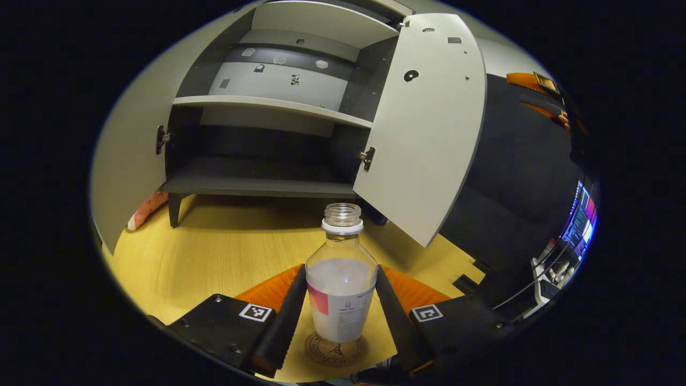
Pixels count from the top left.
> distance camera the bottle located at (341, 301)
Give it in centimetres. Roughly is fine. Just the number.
10
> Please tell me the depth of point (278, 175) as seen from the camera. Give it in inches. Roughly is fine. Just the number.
16
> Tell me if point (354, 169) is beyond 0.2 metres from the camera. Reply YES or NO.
YES.
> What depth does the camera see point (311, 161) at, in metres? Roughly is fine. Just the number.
0.58
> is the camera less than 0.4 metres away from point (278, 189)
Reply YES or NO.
YES.
